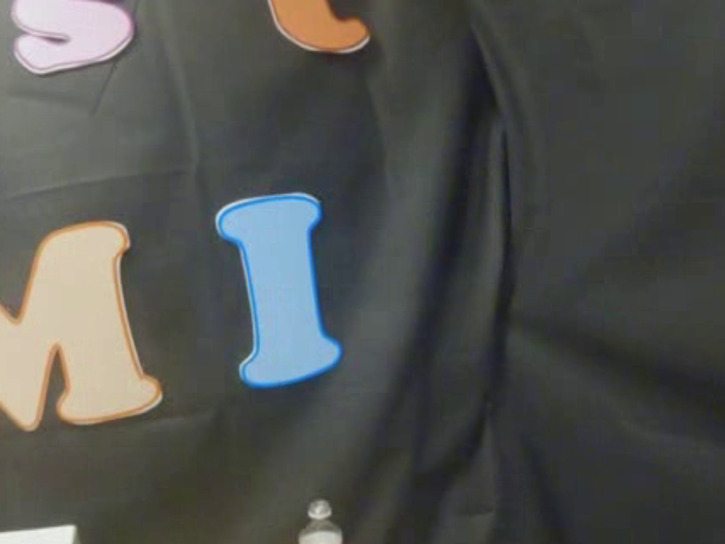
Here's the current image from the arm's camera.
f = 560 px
Question: Which is farther away in this picture, pixel <294, 14> or pixel <146, 84>?
Answer: Pixel <294, 14>

Question: Pick the nearer of pixel <209, 521> and pixel <427, 17>.
Answer: Pixel <209, 521>

Question: How far away from the viewer does pixel <413, 72> sit?
Answer: 94.8 cm

Question: I need to know if pixel <33, 133> is closer than 100 cm to the camera.
Answer: Yes

